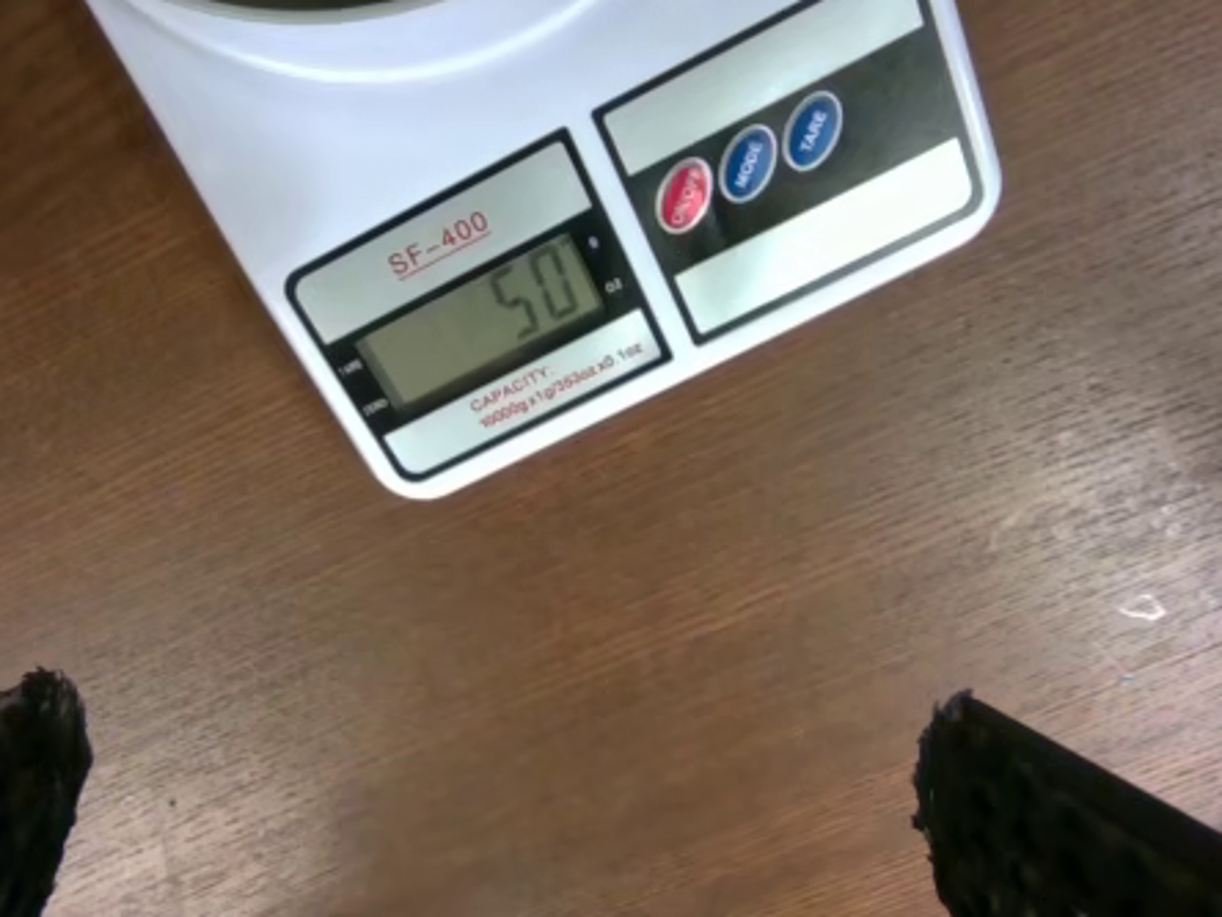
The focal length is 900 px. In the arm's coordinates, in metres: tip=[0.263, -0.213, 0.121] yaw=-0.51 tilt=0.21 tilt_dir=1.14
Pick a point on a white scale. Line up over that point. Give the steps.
White scale: pixel (557, 174)
Where the gripper would land: (525, 448)
Error right in the picture ≈ 0.006 m
Error up in the picture ≈ 0.061 m
Picture right, in the arm's axes = (cos(yaw), sin(yaw)) = (cos(-0.51), sin(-0.51)) = (0.873, -0.488)
Picture up, in the arm's axes = (-sin(yaw), cos(yaw)) = (0.488, 0.873)
Move = error right × picture right + error up × picture up = 0.006 × (0.873, -0.488) + 0.061 × (0.488, 0.873) = (0.035, 0.050) m
New position = tip + move = (0.263, -0.213) + (0.035, 0.050) = (0.298, -0.163) m
Length of the move = √(0.035² + 0.050²) = 0.061 m
Already lined up (within 0.02 m)? 0.061 ≥ 0.02, so no
